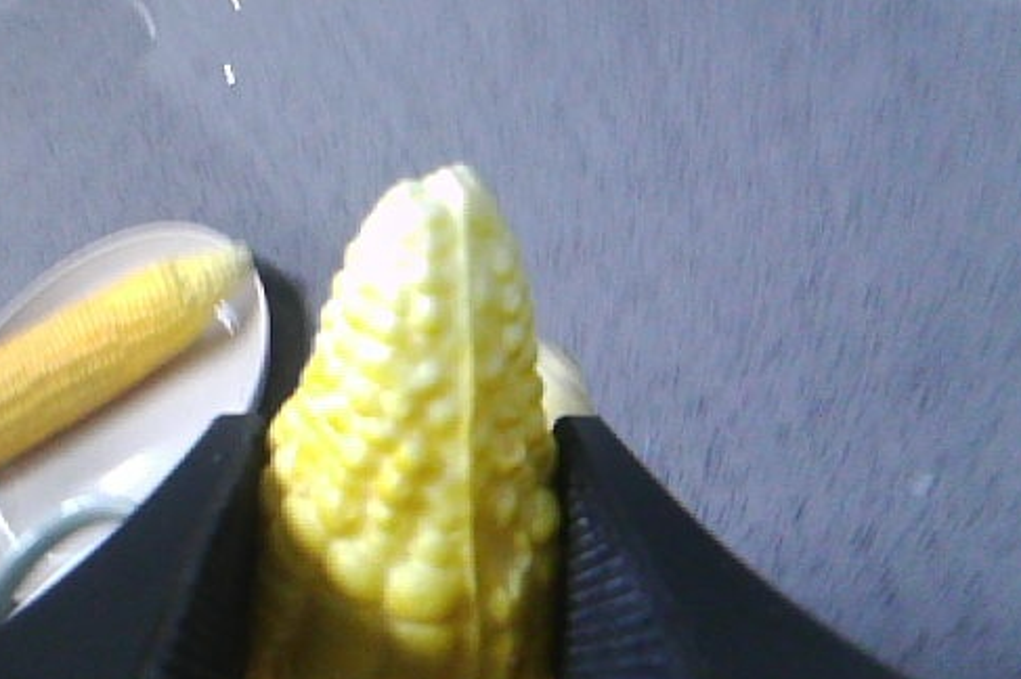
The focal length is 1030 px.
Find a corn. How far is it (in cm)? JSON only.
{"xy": [84, 355], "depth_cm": 47.1}
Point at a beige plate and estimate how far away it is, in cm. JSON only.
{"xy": [122, 449], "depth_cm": 47.9}
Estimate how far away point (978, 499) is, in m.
0.32
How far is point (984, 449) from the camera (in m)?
0.33
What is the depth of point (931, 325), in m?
0.36
